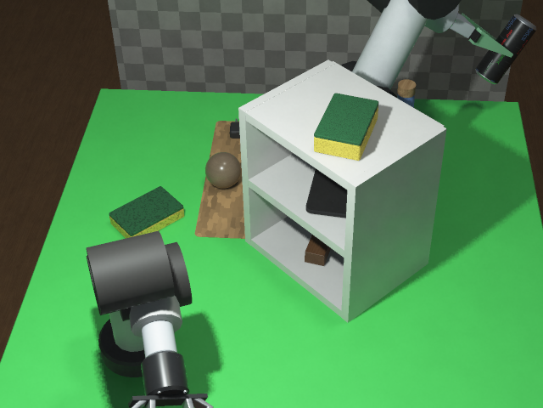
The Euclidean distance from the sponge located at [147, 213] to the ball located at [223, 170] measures 0.5 feet.
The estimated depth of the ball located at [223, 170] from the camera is 5.5 feet.
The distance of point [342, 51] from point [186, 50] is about 1.2 feet.
